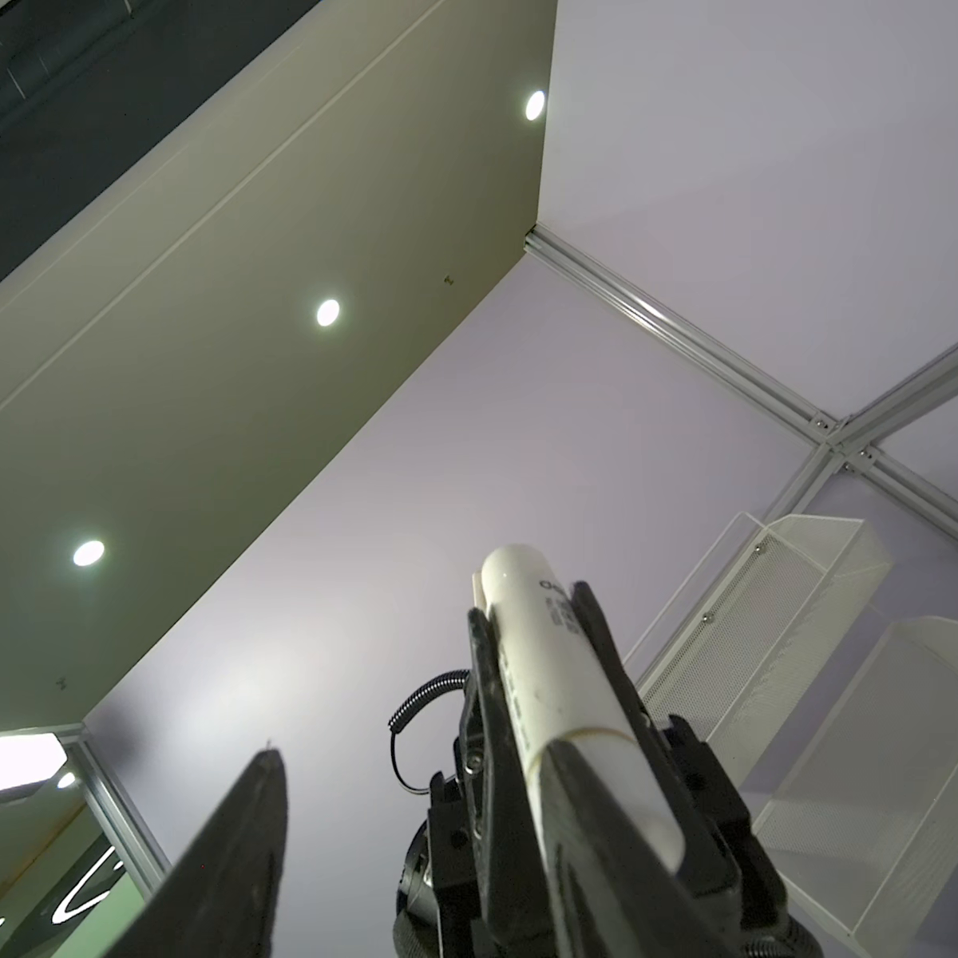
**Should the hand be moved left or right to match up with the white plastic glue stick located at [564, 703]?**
That's right.

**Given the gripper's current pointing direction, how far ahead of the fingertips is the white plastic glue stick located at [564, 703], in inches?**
Around 0.7 in to go.

